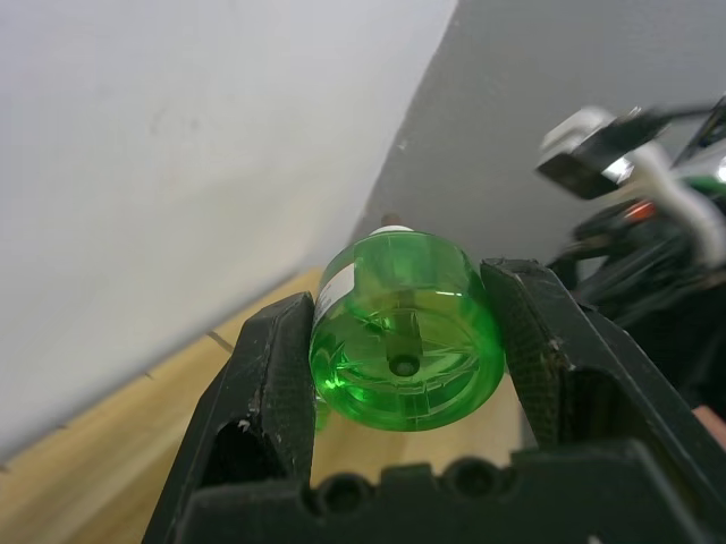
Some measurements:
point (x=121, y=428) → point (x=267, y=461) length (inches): 9.2
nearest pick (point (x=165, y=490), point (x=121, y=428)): point (x=165, y=490)
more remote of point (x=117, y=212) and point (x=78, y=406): point (x=78, y=406)
